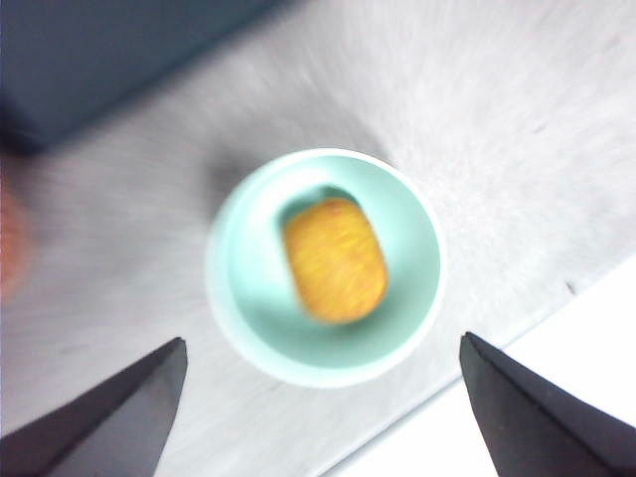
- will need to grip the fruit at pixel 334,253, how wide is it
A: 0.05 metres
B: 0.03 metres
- A
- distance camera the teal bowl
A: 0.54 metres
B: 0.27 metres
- B
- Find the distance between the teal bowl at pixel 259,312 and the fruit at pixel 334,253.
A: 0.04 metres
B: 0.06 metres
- B
